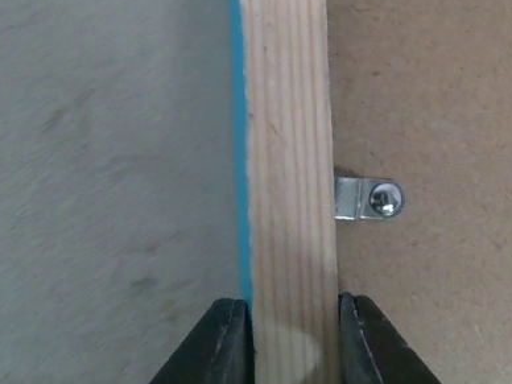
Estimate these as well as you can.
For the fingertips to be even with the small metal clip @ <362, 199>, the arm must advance 0.4 inches.
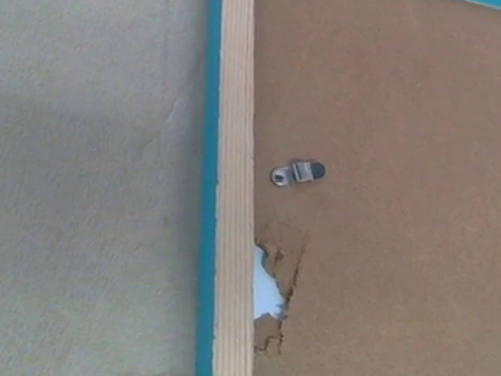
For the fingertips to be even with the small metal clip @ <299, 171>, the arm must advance 5.2 inches.
